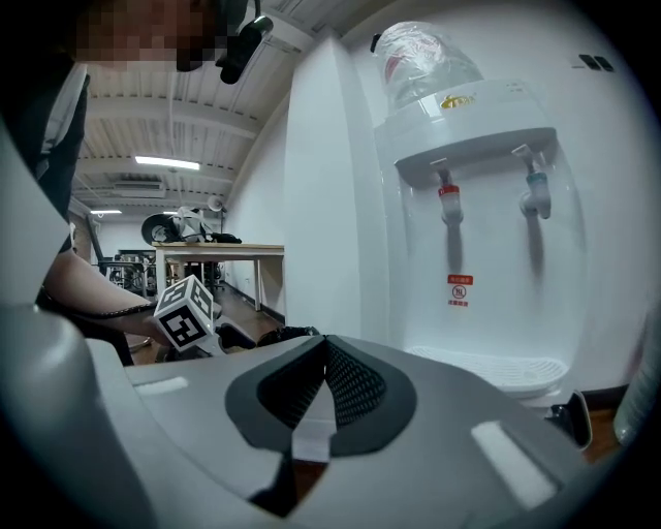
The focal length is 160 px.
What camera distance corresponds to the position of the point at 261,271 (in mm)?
1944

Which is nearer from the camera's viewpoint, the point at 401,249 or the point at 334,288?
the point at 401,249

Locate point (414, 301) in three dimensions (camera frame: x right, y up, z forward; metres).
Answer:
(0.120, -0.059, 0.203)

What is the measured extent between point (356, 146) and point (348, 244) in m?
0.367

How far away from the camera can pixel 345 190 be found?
0.521 metres

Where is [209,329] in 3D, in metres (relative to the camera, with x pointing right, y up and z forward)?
(-0.164, -0.093, 0.169)

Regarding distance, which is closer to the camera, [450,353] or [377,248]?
[450,353]

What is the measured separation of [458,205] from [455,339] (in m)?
0.178

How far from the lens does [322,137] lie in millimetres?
610

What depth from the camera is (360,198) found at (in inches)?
19.40

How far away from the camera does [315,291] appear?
65.2cm

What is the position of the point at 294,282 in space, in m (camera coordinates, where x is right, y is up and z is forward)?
(-0.182, -0.114, 0.778)

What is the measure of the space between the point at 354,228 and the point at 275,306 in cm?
149.7

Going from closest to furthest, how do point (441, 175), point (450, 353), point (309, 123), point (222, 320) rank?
point (441, 175)
point (450, 353)
point (222, 320)
point (309, 123)

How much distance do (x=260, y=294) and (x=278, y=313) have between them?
1.924 feet

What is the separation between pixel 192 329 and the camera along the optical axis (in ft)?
0.522

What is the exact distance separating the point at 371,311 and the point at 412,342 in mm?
309

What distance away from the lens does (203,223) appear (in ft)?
3.305

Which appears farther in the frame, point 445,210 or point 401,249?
point 401,249

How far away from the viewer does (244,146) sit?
237.3cm

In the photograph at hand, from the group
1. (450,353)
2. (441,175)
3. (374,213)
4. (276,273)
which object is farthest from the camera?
(276,273)

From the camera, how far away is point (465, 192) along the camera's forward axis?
16.1 centimetres

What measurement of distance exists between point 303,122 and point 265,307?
1.945 meters
